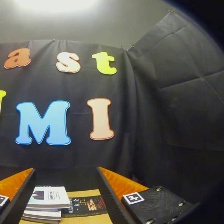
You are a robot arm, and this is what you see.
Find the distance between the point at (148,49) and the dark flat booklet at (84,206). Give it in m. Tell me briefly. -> Around 1.208 meters.
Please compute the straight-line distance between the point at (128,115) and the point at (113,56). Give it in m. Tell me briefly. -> approx 0.596 meters
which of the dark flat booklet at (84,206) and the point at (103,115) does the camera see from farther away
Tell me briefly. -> The point at (103,115), by depth.
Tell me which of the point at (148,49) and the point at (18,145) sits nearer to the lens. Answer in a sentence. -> It looks like the point at (18,145) is nearer.
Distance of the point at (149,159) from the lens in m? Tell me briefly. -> Looks like 0.749 meters.
